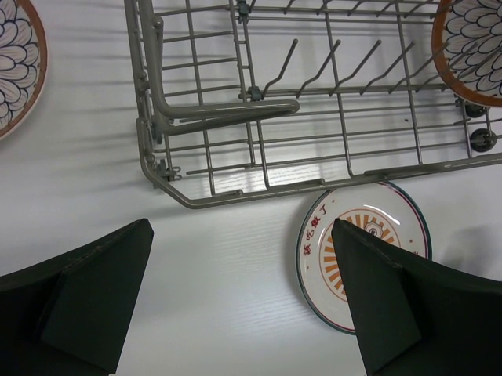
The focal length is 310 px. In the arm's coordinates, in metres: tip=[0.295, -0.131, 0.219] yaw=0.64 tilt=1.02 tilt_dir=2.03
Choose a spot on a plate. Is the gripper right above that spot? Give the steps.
Plate: pixel (380, 207)
Where the gripper would land: (197, 226)
Gap right in the image ≈ 0.241 m
Gap up in the image ≈ 0.022 m
Image right, in the arm's axes = (cos(yaw), sin(yaw)) = (cos(0.64), sin(0.64)) = (0.802, 0.597)
Image up, in the arm's axes = (-sin(yaw), cos(yaw)) = (-0.597, 0.802)
Move = gap right · image right + gap up · image up = 0.241 · (0.802, 0.597) + 0.022 · (-0.597, 0.802) = (0.180, 0.162) m
Goal = tip + move = (0.295, -0.131) + (0.180, 0.162) = (0.475, 0.031) m
Length of the move = √(0.180² + 0.162²) = 0.242 m
Lined up (within 0.02 m)? 0.242 ≥ 0.02, so no
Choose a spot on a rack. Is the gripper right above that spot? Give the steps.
Rack: pixel (361, 80)
Where the gripper would land: (197, 226)
Gap right in the image ≈ 0.211 m
Gap up in the image ≈ 0.190 m
Image right, in the arm's axes = (cos(yaw), sin(yaw)) = (cos(0.64), sin(0.64)) = (0.802, 0.597)
Image up, in the arm's axes = (-sin(yaw), cos(yaw)) = (-0.597, 0.802)
Move = gap right · image right + gap up · image up = 0.211 · (0.802, 0.597) + 0.190 · (-0.597, 0.802) = (0.056, 0.278) m
Goal = tip + move = (0.295, -0.131) + (0.056, 0.278) = (0.351, 0.147) m
Length of the move = √(0.056² + 0.278²) = 0.284 m
Lined up (within 0.02 m)? 0.284 ≥ 0.02, so no
